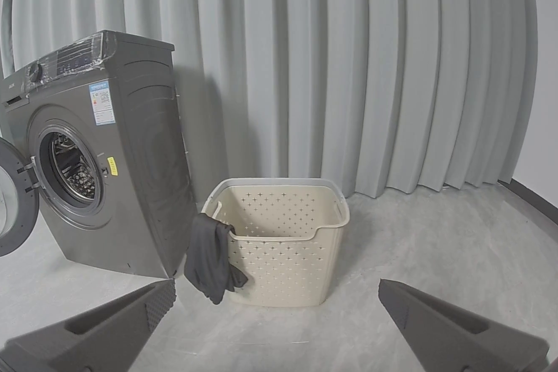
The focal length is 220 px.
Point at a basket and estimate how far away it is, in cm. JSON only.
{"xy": [284, 239], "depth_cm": 51.9}
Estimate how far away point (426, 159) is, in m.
1.184
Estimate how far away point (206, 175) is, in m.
1.189
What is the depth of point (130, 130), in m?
0.539
